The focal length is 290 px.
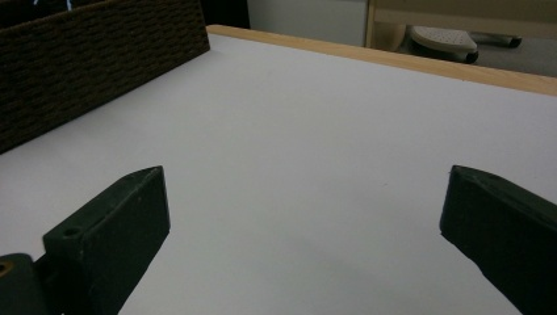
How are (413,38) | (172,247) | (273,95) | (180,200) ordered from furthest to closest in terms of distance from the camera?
(413,38), (273,95), (180,200), (172,247)

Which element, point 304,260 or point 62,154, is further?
point 62,154

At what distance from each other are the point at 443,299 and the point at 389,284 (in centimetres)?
3.2

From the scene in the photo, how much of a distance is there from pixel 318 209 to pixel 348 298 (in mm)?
75

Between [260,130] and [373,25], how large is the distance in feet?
4.379

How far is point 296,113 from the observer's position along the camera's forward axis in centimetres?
35.0

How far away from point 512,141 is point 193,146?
1.071ft

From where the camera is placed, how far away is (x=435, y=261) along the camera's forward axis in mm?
195

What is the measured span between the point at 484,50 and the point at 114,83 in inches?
77.97

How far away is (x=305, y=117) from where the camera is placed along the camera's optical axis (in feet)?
1.122

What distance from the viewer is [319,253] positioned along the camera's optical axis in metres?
0.209

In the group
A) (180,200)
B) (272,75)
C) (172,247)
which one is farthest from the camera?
(272,75)

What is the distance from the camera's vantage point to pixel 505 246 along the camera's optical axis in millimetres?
68

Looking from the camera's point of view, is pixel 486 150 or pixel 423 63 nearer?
pixel 486 150

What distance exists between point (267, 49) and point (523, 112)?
1.254 ft

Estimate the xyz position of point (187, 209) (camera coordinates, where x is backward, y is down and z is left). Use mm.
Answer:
(-255, 47, 81)

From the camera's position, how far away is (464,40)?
1.569 metres

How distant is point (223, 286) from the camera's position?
19.9cm

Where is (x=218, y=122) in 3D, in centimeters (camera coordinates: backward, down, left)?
(-35.4, -4.3, 7.3)

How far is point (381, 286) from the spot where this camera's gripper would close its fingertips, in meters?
0.124

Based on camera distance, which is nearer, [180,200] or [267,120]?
[180,200]

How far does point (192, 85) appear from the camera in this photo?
1.434 ft

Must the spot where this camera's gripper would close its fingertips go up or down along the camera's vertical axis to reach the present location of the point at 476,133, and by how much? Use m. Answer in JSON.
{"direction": "up", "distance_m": 0.031}

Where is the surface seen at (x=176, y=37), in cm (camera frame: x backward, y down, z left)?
(-47.5, -20.0, 16.9)

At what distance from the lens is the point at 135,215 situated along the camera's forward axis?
0.246ft

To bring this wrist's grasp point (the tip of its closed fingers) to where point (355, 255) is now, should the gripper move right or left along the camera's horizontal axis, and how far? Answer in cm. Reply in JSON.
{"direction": "right", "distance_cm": 4.7}

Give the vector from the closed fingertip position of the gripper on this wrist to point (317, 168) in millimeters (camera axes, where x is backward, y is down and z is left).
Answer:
(-164, 5, -29)
